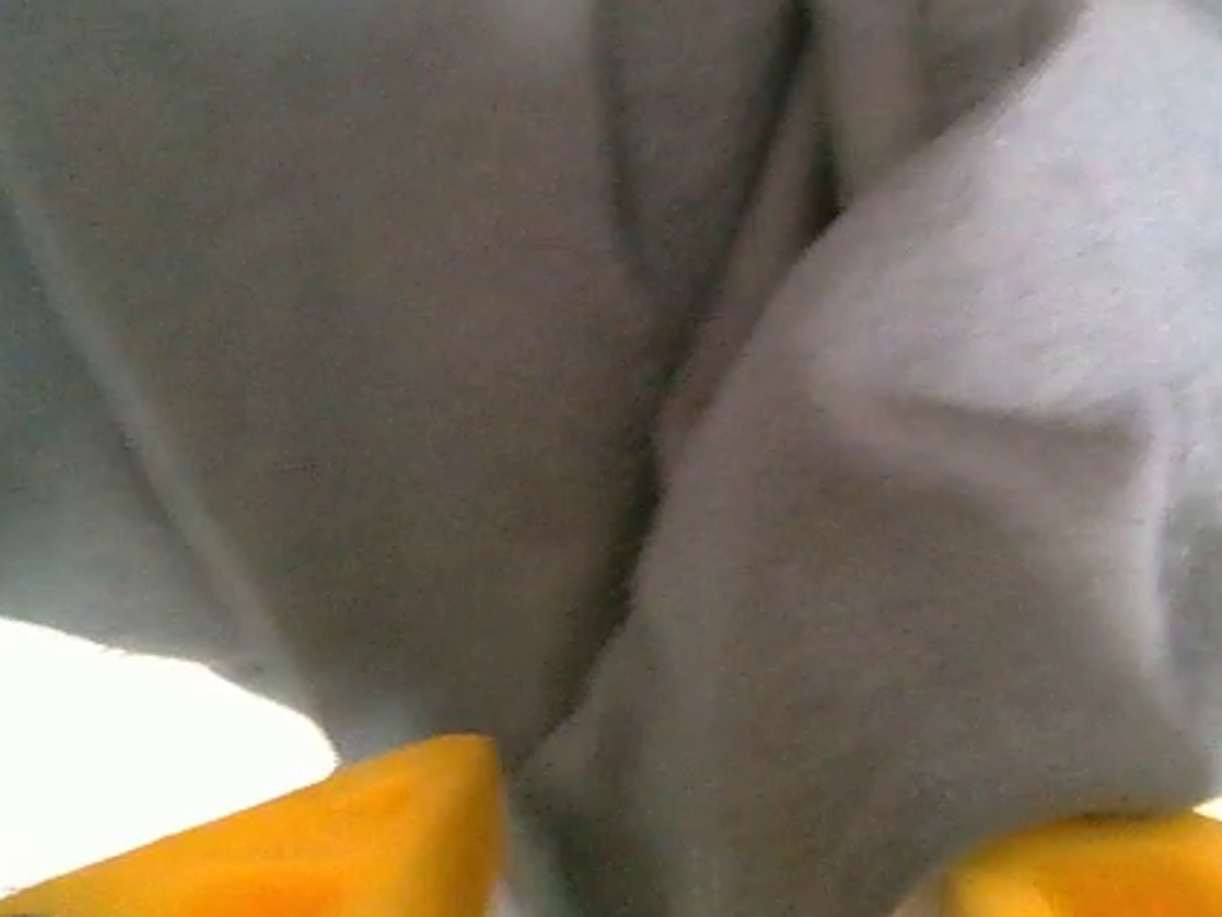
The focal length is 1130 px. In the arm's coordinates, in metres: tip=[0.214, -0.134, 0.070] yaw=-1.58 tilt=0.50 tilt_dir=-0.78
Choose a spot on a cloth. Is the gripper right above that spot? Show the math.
Cloth: pixel (706, 239)
Spot straight below the gripper: (690, 784)
Offset right in the picture ≈ 0.023 m
Offset up in the picture ≈ 0.046 m
Picture right, in the arm's axes = (cos(yaw), sin(yaw)) = (cos(-1.58), sin(-1.58)) = (-0.009, -1.000)
Picture up, in the arm's axes = (-sin(yaw), cos(yaw)) = (1.000, -0.009)
Move = offset right × picture right + offset up × picture up = 0.023 × (-0.009, -1.000) + 0.046 × (1.000, -0.009) = (0.046, -0.023) m
New position = tip + move = (0.214, -0.134) + (0.046, -0.023) = (0.260, -0.157) m
Distance to move = √(0.046² + (-0.023)²) = 0.051 m
Lined up (within 0.02 m)? 0.051 ≥ 0.02, so no
